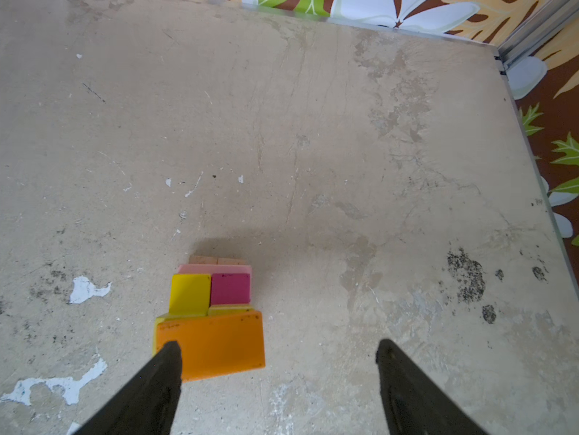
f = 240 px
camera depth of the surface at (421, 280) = 28 cm
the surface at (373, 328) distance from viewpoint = 25 cm
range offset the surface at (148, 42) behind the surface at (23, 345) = 9 cm
